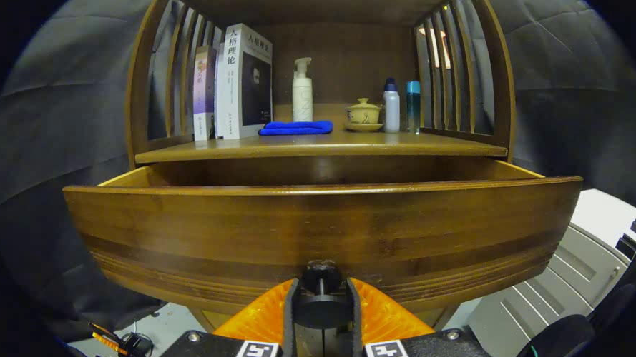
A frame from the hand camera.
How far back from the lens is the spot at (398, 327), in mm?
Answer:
The spot at (398, 327) sits about 74 mm away.
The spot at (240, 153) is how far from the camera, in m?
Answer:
Estimated at 0.256 m.
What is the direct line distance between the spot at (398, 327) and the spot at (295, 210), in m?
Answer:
Roughly 0.091 m in a straight line.
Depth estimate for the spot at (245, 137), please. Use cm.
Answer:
That's 40.8 cm.
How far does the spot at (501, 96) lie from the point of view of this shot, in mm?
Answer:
About 235 mm from the camera.
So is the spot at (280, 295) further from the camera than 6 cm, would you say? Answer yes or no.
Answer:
yes
